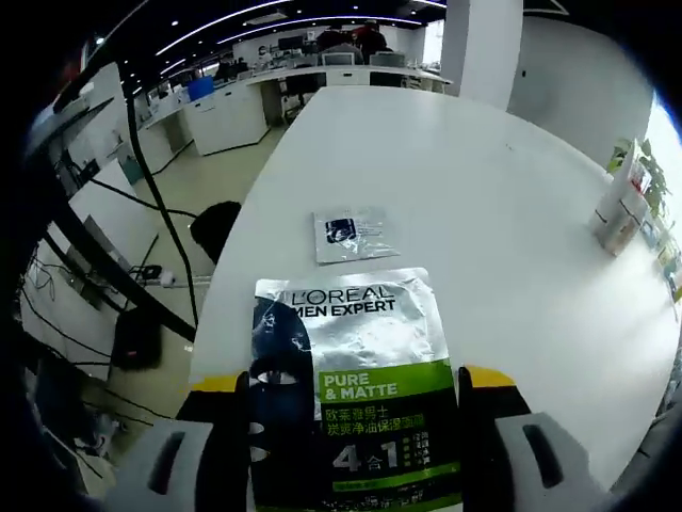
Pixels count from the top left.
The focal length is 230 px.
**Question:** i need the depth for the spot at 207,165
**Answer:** Looks like 183.9 centimeters.

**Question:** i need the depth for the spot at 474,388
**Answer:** Looks like 7.8 centimeters.

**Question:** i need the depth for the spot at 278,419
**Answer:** Looks like 9.9 centimeters.

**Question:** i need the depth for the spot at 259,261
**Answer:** Looks like 16.6 centimeters.

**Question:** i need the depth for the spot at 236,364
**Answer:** Looks like 11.9 centimeters.

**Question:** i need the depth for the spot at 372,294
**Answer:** Looks like 14.3 centimeters.

